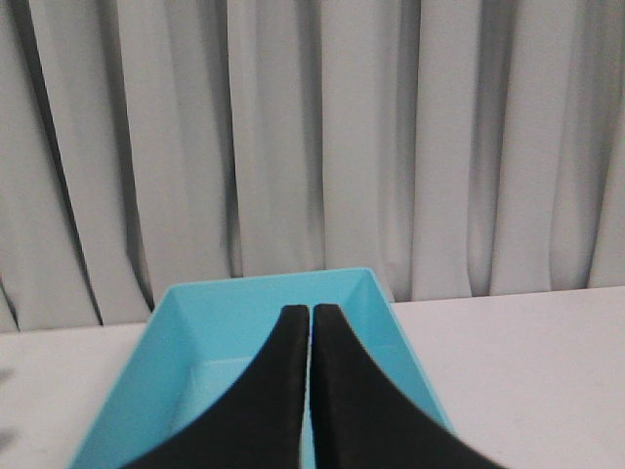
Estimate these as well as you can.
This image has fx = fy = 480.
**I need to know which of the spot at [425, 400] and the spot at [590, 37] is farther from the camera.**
spot at [590, 37]

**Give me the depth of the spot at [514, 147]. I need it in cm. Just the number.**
61

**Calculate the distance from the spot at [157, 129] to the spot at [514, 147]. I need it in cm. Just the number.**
44

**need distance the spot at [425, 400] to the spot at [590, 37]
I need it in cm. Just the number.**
50

